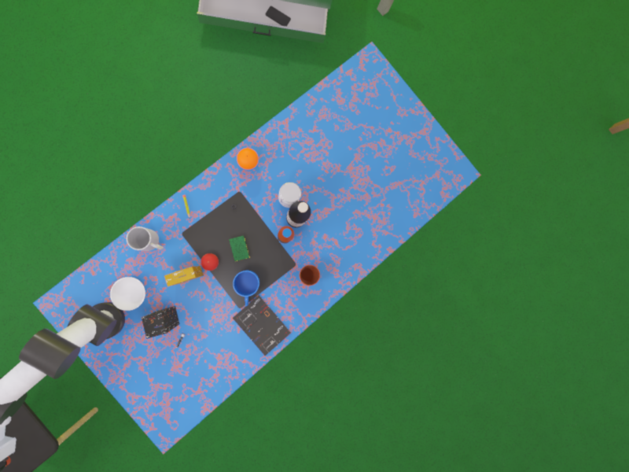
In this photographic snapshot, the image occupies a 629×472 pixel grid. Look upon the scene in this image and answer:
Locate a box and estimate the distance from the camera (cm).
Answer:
(160,322), 126.0 cm

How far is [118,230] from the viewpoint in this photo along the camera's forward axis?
233.8cm

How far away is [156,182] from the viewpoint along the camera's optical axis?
7.819ft

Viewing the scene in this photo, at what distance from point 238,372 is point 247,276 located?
0.356m

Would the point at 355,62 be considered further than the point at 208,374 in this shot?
Yes

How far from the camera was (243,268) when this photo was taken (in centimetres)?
149.4

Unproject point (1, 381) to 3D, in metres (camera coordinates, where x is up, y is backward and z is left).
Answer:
(-0.413, -1.115, 0.884)

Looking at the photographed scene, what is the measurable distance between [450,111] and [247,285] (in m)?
1.940

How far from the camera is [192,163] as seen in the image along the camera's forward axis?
2417 mm

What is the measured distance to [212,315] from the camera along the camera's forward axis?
1469 millimetres

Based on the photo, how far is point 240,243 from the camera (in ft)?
4.828

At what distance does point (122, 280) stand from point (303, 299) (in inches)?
26.09

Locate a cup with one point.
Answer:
[309, 274]

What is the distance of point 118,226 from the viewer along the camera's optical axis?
2340 millimetres

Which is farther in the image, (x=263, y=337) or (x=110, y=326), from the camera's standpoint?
(x=263, y=337)

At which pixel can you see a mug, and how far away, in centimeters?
(142, 239), 145.3 centimeters

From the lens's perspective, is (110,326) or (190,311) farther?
(190,311)

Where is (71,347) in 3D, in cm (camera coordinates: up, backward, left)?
(-31.1, -110.3, 67.9)

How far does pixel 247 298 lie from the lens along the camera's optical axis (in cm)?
141.0

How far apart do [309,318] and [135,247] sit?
683 mm
